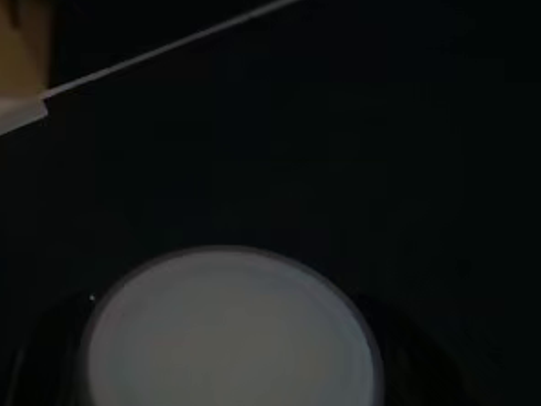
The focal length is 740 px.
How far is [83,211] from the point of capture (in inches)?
21.44

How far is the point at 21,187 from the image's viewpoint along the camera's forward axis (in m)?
0.532

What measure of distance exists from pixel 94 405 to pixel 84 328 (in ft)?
0.035

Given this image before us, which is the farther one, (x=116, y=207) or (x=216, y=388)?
(x=116, y=207)

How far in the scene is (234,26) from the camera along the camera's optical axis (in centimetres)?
58.8

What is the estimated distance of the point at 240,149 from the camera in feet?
1.916

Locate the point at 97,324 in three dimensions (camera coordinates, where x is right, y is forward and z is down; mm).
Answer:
(-19, 82, 14)

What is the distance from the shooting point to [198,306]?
8.5cm

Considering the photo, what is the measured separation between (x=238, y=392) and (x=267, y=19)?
1.795 feet

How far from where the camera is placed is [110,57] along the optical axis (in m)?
0.522

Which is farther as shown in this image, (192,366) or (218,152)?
(218,152)

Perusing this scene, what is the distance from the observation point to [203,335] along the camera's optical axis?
82 mm

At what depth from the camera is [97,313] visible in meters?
0.083

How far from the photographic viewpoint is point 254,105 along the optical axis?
1.937 ft

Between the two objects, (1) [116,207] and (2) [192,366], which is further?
(1) [116,207]

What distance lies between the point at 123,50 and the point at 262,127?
0.129 meters

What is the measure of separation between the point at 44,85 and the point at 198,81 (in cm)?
11.9

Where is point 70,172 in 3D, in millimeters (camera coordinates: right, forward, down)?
(-150, 543, -22)

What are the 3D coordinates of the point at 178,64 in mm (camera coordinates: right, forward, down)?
(-72, 572, -107)

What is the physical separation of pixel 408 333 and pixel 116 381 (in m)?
0.034
